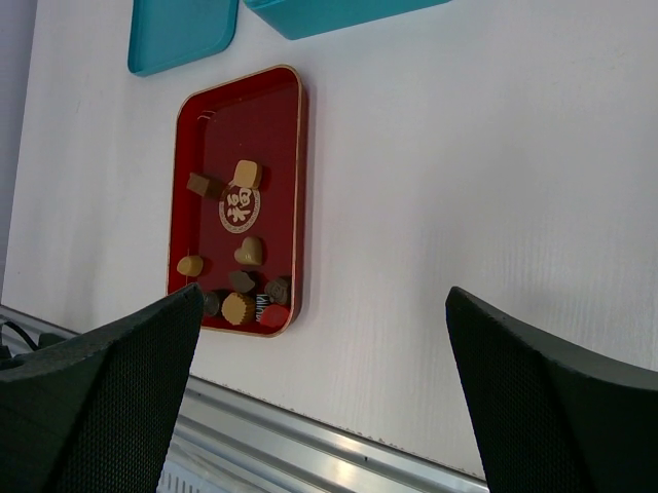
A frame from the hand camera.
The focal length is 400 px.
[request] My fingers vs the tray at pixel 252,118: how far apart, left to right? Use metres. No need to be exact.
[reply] 0.08 m left.
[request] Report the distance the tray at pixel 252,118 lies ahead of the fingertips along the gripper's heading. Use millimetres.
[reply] 268 mm.
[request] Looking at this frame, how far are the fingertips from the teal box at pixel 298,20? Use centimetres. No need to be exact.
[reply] 28 cm.
